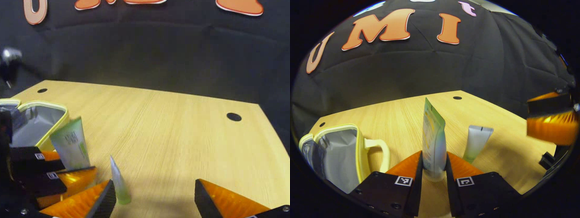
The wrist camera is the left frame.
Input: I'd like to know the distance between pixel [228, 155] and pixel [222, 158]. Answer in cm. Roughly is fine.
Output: 2cm.
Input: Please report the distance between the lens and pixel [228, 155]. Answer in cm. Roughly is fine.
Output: 36cm.
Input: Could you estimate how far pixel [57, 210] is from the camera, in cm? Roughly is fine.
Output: 8cm.
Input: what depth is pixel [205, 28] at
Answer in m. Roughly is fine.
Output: 0.47m.
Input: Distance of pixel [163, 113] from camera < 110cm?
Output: Yes.
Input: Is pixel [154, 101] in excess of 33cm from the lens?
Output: Yes.
